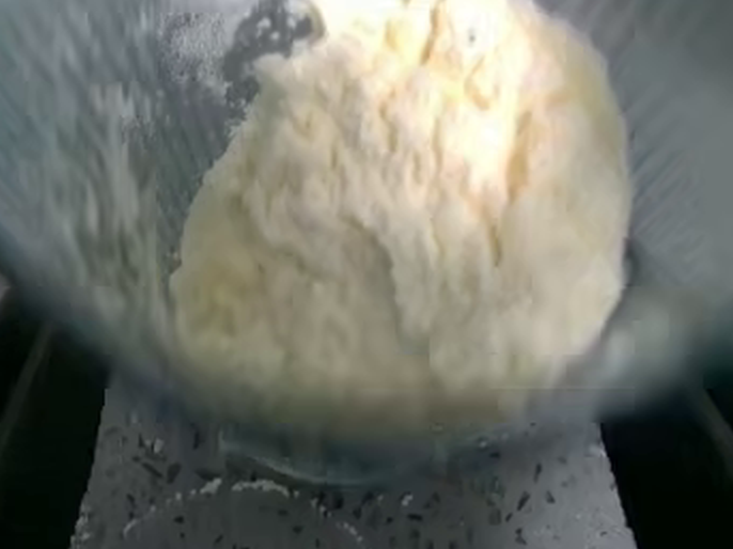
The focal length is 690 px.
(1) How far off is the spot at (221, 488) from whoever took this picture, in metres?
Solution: 0.145
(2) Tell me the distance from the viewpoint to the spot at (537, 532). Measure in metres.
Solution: 0.148
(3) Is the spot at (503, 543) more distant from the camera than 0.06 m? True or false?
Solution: true
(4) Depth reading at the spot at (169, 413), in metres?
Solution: 0.149
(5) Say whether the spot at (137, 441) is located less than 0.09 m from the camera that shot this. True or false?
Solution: false
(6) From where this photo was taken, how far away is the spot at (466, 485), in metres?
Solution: 0.150
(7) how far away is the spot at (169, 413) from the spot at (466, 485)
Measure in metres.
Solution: 0.066
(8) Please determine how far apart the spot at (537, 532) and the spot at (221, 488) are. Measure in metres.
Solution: 0.066
